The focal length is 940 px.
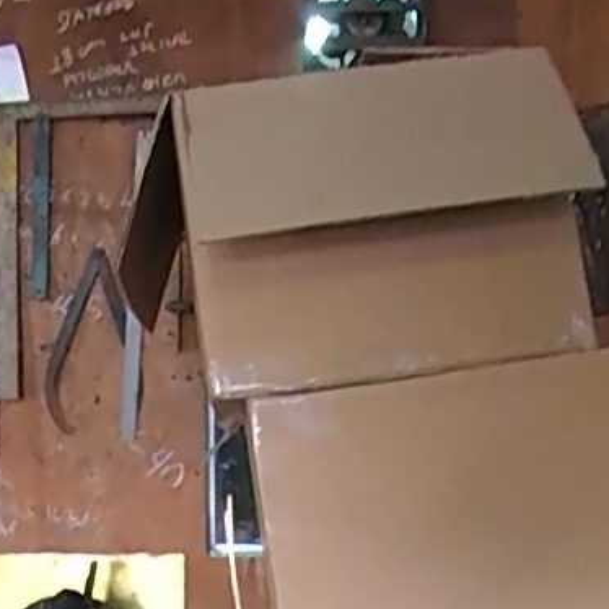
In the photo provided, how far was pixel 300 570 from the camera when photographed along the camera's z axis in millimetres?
1081

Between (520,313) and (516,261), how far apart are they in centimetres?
7.0

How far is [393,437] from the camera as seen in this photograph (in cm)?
115.2

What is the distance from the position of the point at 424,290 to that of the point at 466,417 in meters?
0.17

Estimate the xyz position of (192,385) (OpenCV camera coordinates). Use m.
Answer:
(-0.217, 0.157, 1.813)

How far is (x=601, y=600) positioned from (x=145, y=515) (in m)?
0.94

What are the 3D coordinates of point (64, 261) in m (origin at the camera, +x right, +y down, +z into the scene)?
(-0.467, -0.084, 1.817)

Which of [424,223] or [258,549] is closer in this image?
[424,223]

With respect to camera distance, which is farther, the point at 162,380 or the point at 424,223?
the point at 162,380

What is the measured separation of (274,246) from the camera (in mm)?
1265

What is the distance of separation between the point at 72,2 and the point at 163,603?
1164 mm

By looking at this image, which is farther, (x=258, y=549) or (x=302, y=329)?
(x=258, y=549)

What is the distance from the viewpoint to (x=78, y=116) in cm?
179.3

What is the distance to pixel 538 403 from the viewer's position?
4.016 feet

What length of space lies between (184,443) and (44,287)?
410 millimetres

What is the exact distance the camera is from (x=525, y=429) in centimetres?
122.1

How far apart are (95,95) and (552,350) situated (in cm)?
103.2

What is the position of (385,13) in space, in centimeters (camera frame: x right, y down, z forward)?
(15.1, -54.4, 178.5)

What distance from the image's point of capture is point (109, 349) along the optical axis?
1.81 m

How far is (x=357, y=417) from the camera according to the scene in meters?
1.15

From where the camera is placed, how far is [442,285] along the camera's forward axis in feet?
3.99
